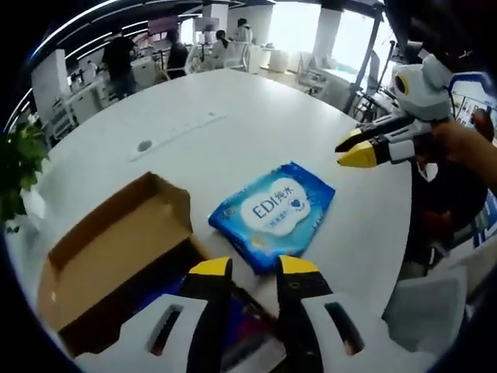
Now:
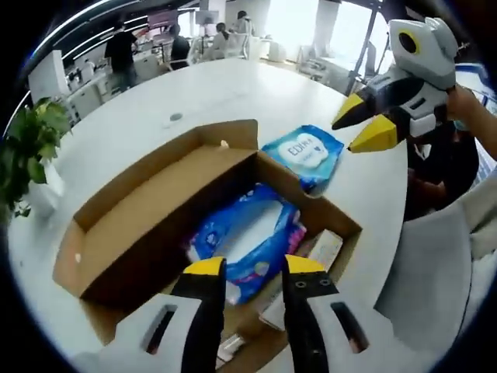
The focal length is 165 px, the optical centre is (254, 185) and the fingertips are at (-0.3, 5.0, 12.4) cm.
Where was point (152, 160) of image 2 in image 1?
[102, 213]
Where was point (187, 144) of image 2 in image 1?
[140, 192]
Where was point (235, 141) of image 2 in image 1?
[176, 209]
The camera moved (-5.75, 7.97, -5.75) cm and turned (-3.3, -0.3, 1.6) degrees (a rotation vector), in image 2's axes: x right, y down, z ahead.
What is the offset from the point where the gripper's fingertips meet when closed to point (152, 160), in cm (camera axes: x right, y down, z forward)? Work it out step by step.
Same point in image 1: (102, 213)
Lens distortion: too large to triangulate
Depth by eye: about 23.8 cm
Right of the camera: about -17.3 cm
Down from the camera: about -4.2 cm
From the fingertips = (right, down, depth) - fingertips = (-17.3, -4.2, 23.8) - (-0.3, 5.0, 12.4) = (-17.0, -9.2, 11.4) cm
Between the fingers? no
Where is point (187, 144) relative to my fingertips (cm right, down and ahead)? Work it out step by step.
Same point in image 1: (140, 192)
Lens distortion: too large to triangulate
Depth by eye: about 27.7 cm
Right of the camera: about -12.2 cm
Down from the camera: about -7.5 cm
From the fingertips = (right, down, depth) - fingertips = (-12.2, -7.5, 27.7) - (-0.3, 5.0, 12.4) = (-11.9, -12.5, 15.3) cm
Between the fingers? no
